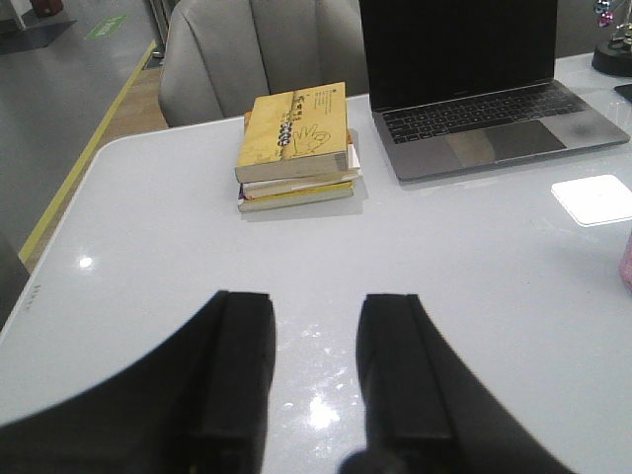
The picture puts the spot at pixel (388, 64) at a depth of 765 mm.
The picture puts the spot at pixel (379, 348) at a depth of 91 mm.
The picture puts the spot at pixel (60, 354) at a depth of 495 mm.
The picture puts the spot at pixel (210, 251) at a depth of 588 mm.
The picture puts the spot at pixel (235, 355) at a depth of 92 mm.
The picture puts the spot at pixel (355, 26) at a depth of 1037 mm.
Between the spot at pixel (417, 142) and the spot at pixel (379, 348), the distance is 636 mm.
